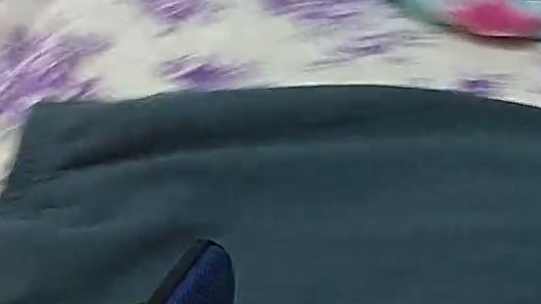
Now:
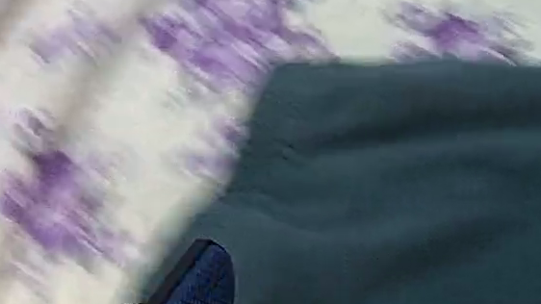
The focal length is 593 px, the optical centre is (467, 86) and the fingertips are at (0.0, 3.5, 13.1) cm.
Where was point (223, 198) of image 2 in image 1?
[2, 211]
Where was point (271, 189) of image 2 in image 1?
[35, 201]
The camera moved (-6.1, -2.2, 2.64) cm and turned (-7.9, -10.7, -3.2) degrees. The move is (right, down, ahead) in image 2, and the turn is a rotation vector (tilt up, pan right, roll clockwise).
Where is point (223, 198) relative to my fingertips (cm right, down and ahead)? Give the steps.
Same point in image 1: (2, 211)
Lens distortion: too large to triangulate
Depth by eye ≈ 16.9 cm
Right of the camera ≈ -7.5 cm
Down from the camera ≈ 3.5 cm
From the fingertips = (right, down, depth) - fingertips = (-7.5, 3.5, 16.9) - (0.0, 3.5, 13.1) = (-7.5, 0.0, 3.8) cm
Between the fingers? no
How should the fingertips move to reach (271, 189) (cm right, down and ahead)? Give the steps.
Same point in image 1: (35, 201)
Lens distortion: too large to triangulate
Depth by eye ≈ 17.0 cm
Right of the camera ≈ -5.9 cm
Down from the camera ≈ 3.1 cm
From the fingertips = (right, down, depth) - fingertips = (-5.9, 3.1, 17.0) - (0.0, 3.5, 13.1) = (-5.9, -0.4, 3.9) cm
Between the fingers? no
